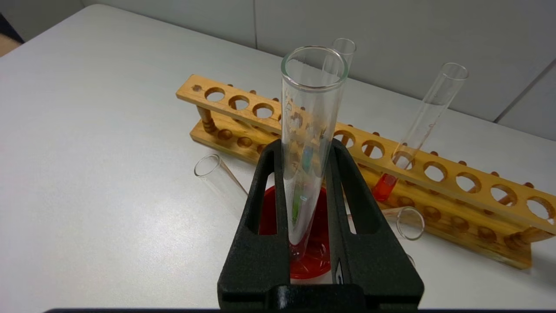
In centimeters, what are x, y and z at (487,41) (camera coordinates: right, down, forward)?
(25.4, -14.5, 34.4)

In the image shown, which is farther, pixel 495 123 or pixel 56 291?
pixel 495 123

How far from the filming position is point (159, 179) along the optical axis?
348mm

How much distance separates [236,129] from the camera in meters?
0.377

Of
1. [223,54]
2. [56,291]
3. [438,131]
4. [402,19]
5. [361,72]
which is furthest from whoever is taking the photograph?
[223,54]

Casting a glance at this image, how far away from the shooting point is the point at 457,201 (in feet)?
1.062

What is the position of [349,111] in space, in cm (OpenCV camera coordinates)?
(10.4, -7.2, 42.2)

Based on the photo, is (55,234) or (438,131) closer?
(55,234)

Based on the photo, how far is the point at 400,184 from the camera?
335 millimetres

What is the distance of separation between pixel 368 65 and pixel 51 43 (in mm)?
554

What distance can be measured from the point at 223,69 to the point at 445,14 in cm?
32.6

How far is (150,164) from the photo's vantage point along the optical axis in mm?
360

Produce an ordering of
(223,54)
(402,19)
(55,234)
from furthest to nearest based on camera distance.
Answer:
(223,54) > (402,19) > (55,234)

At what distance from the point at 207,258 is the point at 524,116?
45.9cm

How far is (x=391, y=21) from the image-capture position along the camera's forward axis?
37.5 centimetres

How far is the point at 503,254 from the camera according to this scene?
0.959ft

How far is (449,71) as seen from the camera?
0.619 ft

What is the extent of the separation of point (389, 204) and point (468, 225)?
0.281 feet

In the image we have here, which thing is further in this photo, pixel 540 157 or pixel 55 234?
pixel 540 157

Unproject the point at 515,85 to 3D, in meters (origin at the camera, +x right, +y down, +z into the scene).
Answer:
(0.308, -0.097, 0.367)

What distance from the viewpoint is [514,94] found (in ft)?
1.232

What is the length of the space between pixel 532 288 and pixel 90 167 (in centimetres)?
51.7

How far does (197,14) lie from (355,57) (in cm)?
29.4
